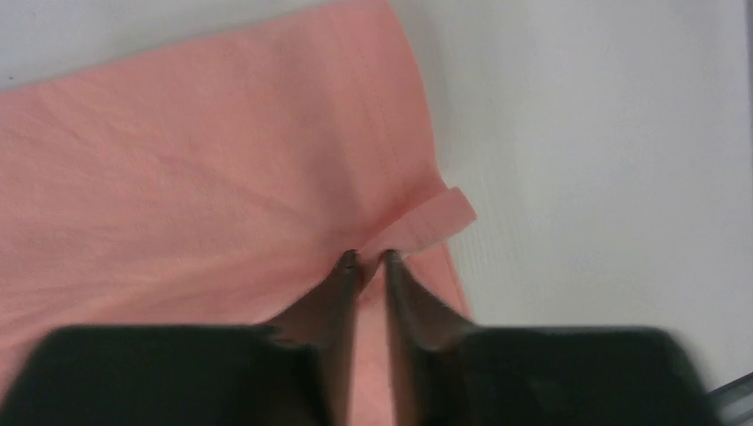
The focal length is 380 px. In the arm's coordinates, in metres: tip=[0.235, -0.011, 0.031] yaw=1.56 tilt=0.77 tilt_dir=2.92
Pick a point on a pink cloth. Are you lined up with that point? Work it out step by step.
Pink cloth: pixel (220, 159)
Spot straight below the gripper: (368, 254)
Error right in the image: about -0.057 m
Error up in the image: about 0.038 m
Image right, in the arm's axes = (cos(yaw), sin(yaw)) = (cos(1.56), sin(1.56)) = (0.011, 1.000)
Image up, in the arm's axes = (-sin(yaw), cos(yaw)) = (-1.000, 0.011)
Move = error right * image right + error up * image up = -0.057 * (0.011, 1.000) + 0.038 * (-1.000, 0.011) = (-0.039, -0.057) m
Goal = tip + move = (0.235, -0.011) + (-0.039, -0.057) = (0.196, -0.068) m
Distance to move = sqrt((-0.039)^2 + (-0.057)^2) = 0.069 m
Lined up (within 0.02 m)? 0.069 >= 0.02, so no
